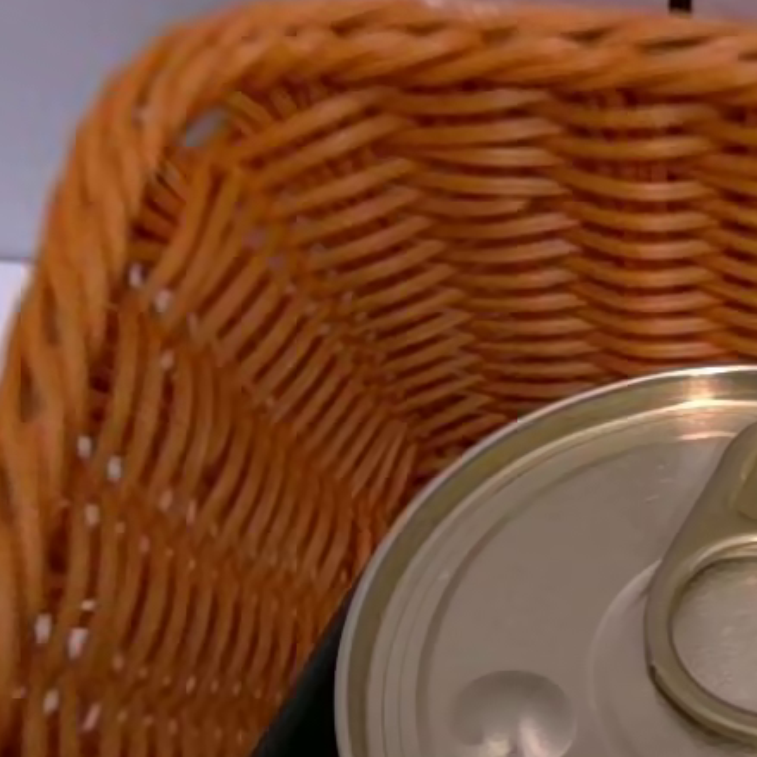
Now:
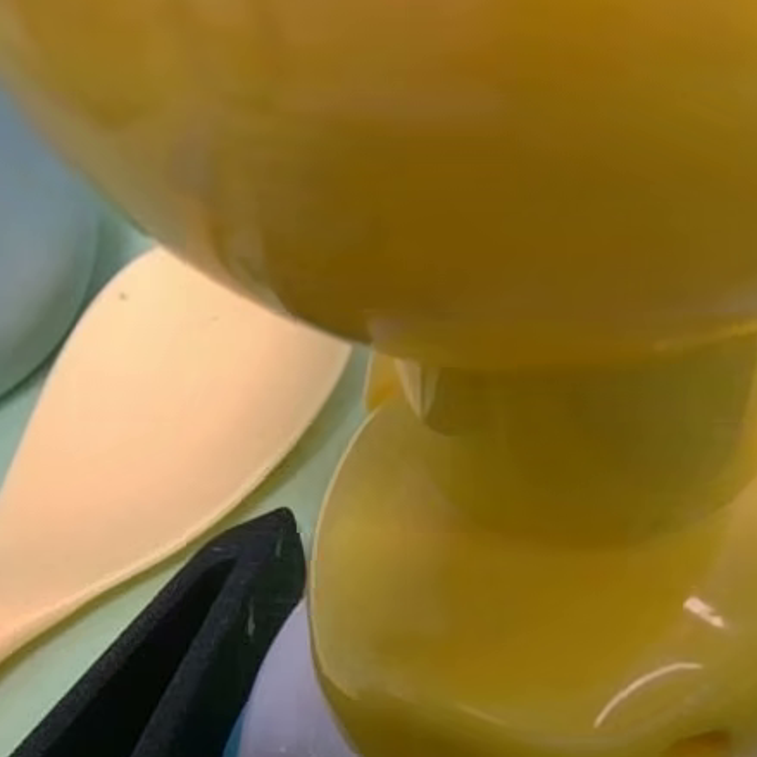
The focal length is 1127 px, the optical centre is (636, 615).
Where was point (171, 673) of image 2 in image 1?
on the gripper
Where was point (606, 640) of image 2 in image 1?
out of view
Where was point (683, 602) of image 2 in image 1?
out of view
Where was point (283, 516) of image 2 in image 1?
out of view
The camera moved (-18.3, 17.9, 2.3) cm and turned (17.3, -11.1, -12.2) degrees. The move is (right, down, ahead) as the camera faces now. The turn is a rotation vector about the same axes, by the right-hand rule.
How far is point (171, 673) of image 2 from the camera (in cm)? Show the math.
In image 1: it moves with the camera, so can't triangulate
Depth by eye ~ 10.2 cm
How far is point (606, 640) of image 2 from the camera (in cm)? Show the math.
In image 1: out of view, so can't triangulate
Depth by eye ~ 6.9 cm
